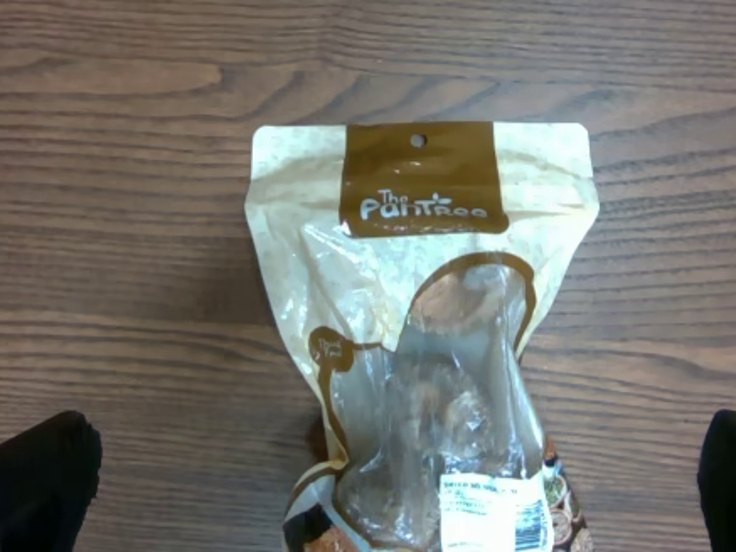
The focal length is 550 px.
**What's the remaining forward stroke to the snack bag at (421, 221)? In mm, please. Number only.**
139

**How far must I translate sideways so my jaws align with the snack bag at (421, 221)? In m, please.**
right: 0.015

